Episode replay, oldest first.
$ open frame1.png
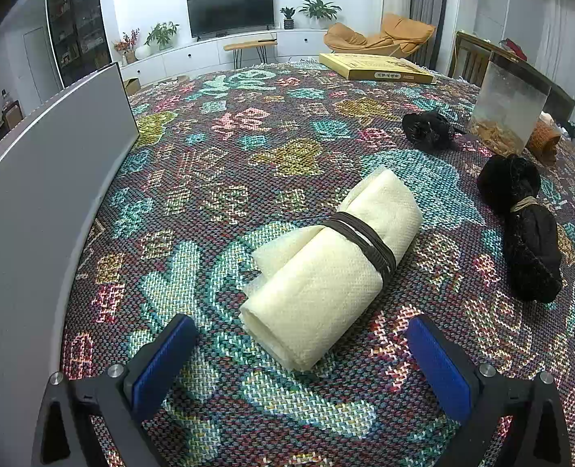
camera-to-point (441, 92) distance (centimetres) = 32
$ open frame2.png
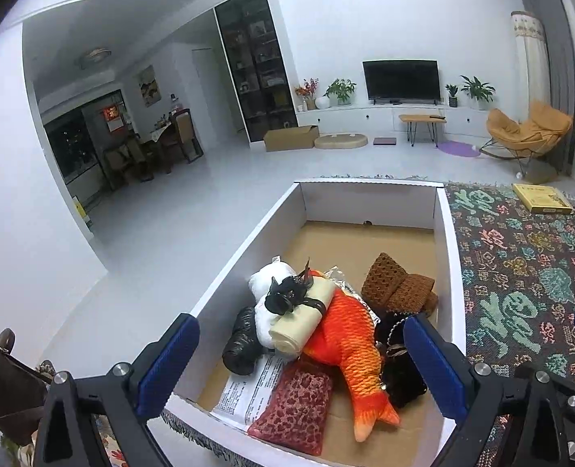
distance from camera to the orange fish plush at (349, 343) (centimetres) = 24
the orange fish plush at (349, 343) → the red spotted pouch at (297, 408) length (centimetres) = 9
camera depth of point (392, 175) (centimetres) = 183
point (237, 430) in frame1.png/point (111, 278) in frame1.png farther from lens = point (111, 278) in frame1.png
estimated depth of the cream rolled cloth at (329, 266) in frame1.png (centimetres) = 9
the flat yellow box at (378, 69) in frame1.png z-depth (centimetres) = 31
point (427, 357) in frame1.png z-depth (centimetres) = 8
